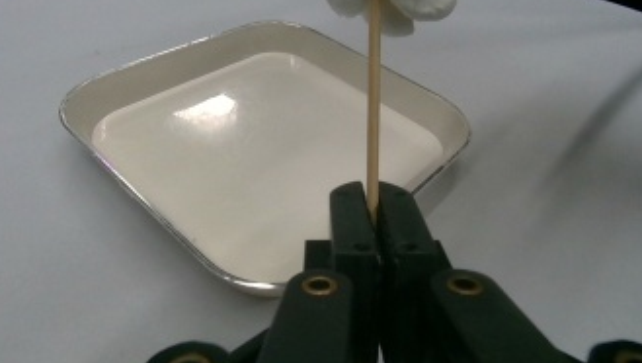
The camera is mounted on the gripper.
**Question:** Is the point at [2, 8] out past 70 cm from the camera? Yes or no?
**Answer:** No.

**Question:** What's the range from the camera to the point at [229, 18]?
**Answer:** I'd estimate 30.3 cm.

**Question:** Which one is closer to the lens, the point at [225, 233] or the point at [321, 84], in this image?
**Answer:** It's the point at [225, 233].

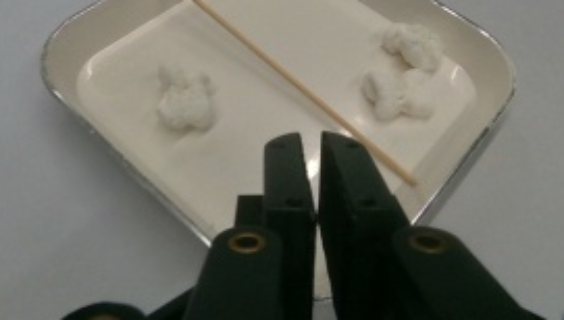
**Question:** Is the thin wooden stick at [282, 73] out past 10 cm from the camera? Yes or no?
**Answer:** Yes.

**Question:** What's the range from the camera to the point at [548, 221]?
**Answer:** I'd estimate 17.5 cm.

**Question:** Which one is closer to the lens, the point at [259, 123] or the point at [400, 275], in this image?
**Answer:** It's the point at [400, 275].

